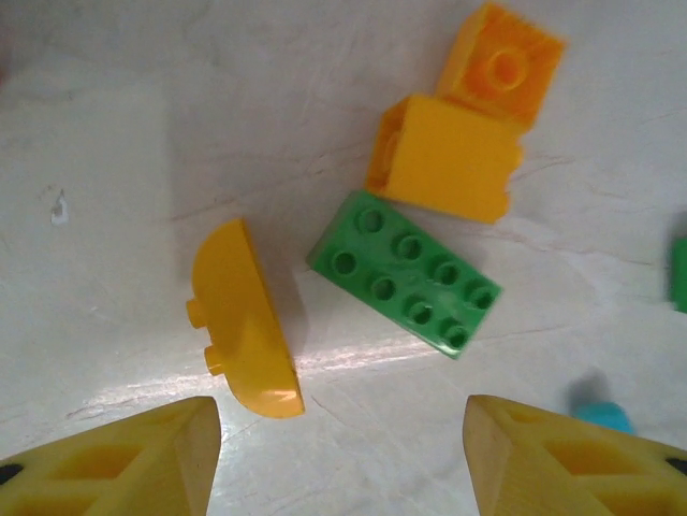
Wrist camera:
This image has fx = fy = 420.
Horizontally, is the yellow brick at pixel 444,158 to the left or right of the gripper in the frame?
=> right
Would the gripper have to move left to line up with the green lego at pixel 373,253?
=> no
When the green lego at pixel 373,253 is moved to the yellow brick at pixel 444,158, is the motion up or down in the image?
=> up
